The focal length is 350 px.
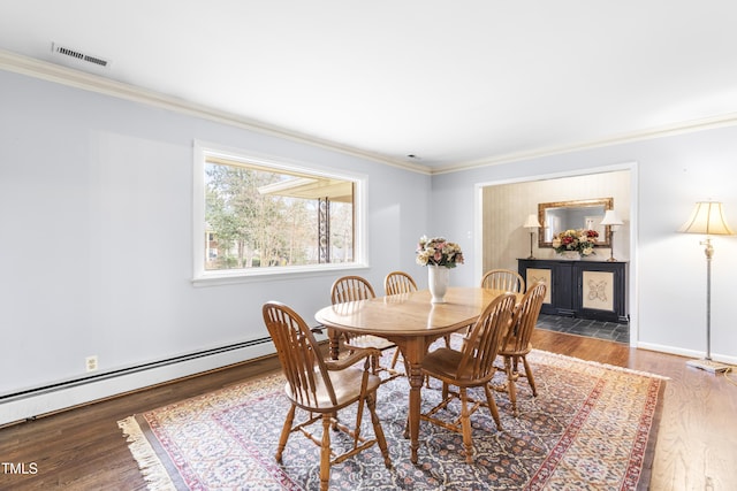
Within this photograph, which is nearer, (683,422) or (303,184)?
(683,422)

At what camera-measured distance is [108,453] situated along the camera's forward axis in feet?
6.57

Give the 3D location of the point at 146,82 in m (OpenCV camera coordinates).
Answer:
(-1.71, -1.26, 2.71)

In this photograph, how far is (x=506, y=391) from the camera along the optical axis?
2.62 metres

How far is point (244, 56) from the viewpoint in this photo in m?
2.35

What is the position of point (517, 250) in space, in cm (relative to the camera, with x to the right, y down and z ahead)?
(268, 8, 630)

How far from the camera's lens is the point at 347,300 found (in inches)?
130

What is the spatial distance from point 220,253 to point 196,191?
651mm

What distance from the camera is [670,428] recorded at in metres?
2.24

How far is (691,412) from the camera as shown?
246cm

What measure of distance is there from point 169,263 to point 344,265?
2.07 meters

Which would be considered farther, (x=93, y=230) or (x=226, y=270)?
(x=226, y=270)

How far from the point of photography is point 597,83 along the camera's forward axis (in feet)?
8.97

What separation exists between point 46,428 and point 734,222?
5.89 m

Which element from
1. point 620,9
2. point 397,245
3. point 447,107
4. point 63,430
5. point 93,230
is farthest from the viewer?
point 397,245

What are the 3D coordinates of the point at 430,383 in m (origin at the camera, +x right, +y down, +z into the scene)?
(0.52, 1.16, 2.95)

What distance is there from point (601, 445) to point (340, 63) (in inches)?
115

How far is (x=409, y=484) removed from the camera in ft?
5.66

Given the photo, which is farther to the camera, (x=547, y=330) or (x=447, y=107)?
(x=547, y=330)

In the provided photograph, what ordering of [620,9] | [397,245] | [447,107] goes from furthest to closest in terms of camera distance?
[397,245]
[447,107]
[620,9]

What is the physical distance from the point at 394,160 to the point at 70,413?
172 inches

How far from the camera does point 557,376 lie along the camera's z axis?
3092mm

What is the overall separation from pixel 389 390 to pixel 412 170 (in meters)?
3.60
